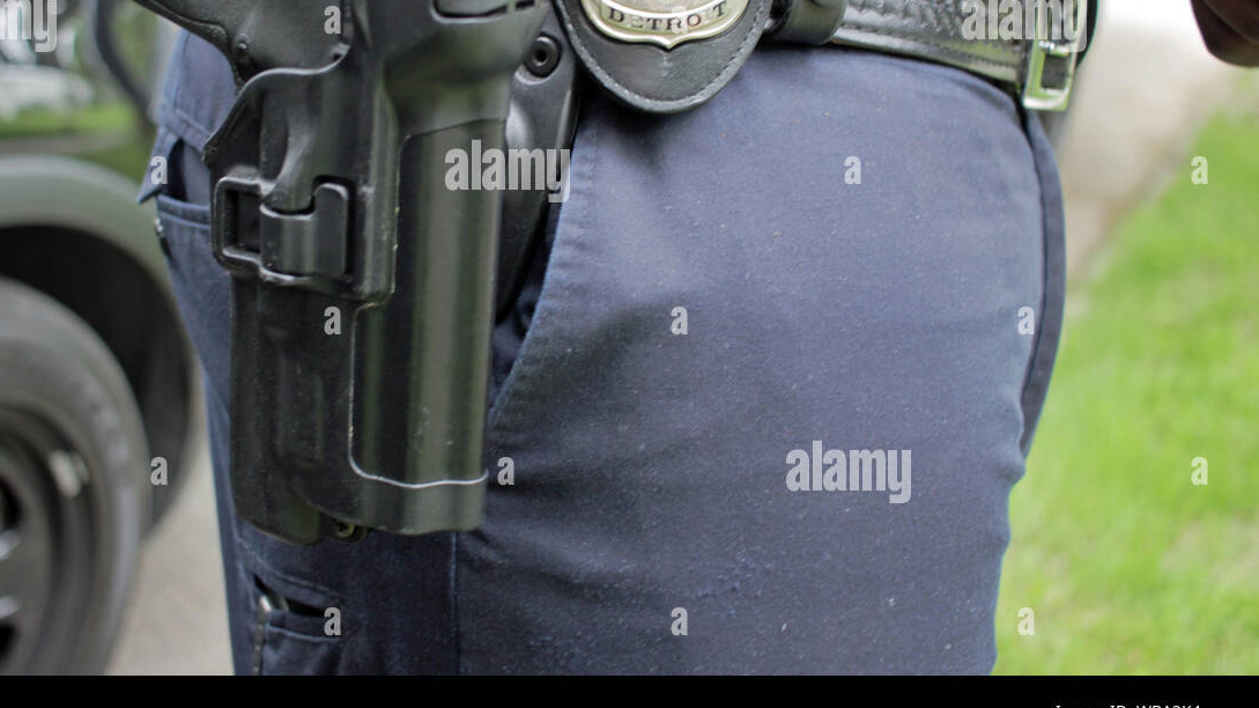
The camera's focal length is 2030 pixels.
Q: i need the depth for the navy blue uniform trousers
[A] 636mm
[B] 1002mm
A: A
